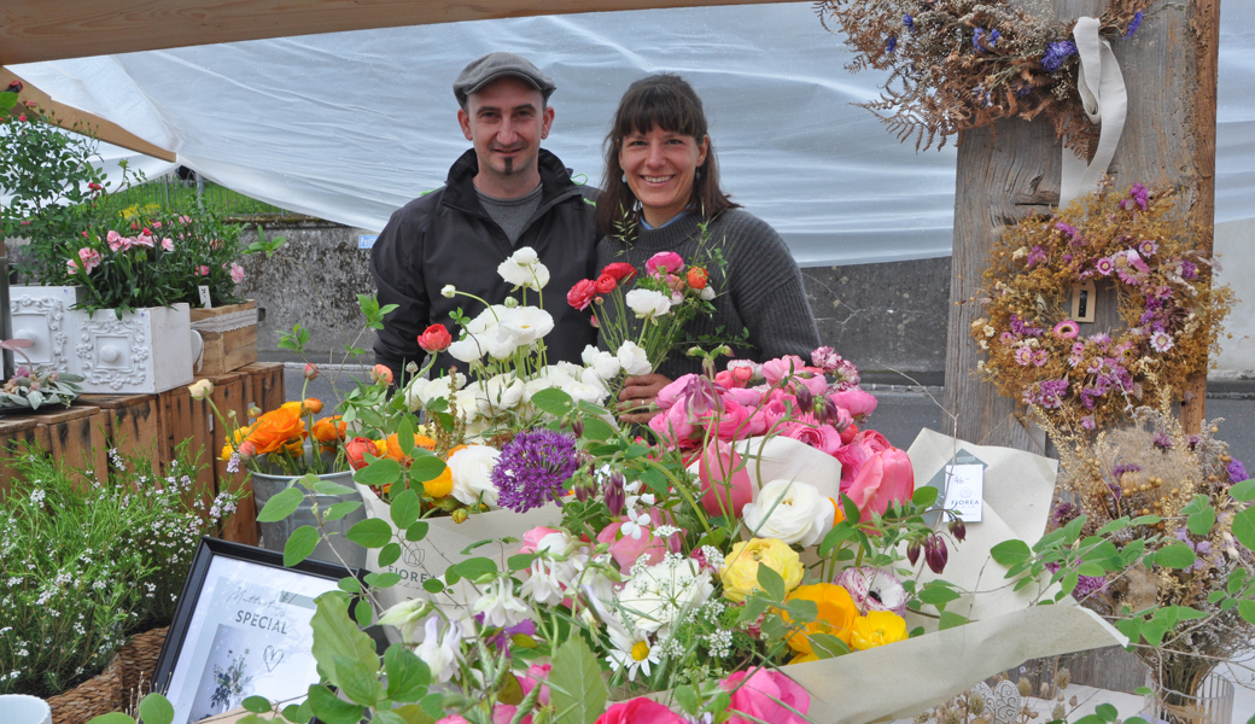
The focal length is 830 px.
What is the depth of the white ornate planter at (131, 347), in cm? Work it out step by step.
Edge pixels: (74, 347), (191, 347)
Real span ≈ 28.1 cm
Span in the image = 191 - 74 = 117 px
Distance = focal length × real span / span in the image = 830 × 28.1 / 117 = 199.3 cm
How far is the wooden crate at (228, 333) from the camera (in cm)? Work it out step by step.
Edge pixels: (222, 305), (222, 373)
Real span ≈ 19.3 cm
Span in the image = 373 - 305 = 68 px
Distance = focal length × real span / span in the image = 830 × 19.3 / 68 = 235.6 cm
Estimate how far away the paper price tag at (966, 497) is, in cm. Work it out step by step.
Edge pixels: (966, 464), (964, 521)
Real span ≈ 5.2 cm
Span in the image = √((966 - 964)² + (521 - 464)²) = 57 px
Distance = focal length × real span / span in the image = 830 × 5.2 / 57 = 75.7 cm
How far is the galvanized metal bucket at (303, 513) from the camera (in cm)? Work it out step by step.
Edge pixels: (257, 508), (365, 509)
Real span ≈ 12.9 cm
Span in the image = √((365 - 257)² + (509 - 508)²) = 108 px
Distance = focal length × real span / span in the image = 830 × 12.9 / 108 = 99.1 cm
